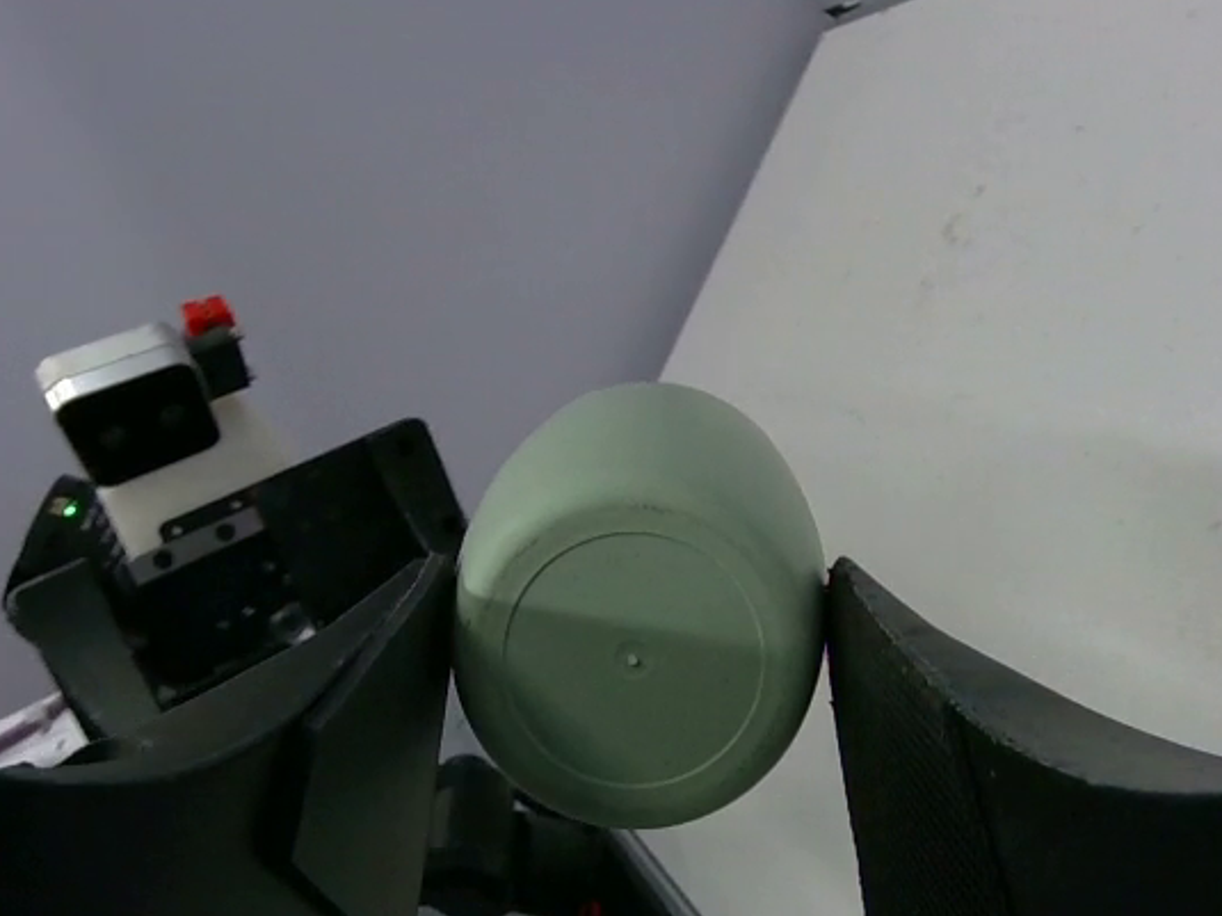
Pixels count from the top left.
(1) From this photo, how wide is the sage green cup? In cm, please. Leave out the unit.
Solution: 5.1
